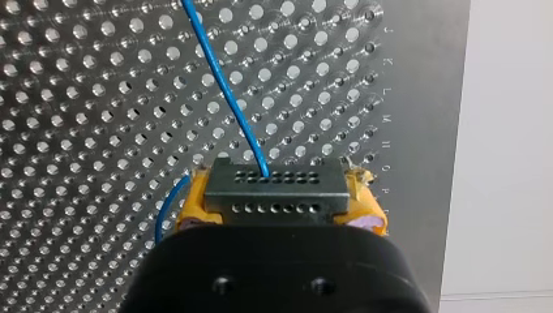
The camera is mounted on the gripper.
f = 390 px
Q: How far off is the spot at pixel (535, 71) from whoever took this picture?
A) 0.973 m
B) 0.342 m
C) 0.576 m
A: B) 0.342 m
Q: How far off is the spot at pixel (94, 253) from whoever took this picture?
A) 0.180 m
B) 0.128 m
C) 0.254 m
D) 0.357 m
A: D) 0.357 m
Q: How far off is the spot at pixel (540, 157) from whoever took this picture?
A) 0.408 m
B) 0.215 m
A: A) 0.408 m
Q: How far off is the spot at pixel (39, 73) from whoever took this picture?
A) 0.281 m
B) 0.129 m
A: A) 0.281 m
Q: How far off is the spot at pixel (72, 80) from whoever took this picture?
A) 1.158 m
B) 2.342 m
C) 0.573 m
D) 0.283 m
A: D) 0.283 m
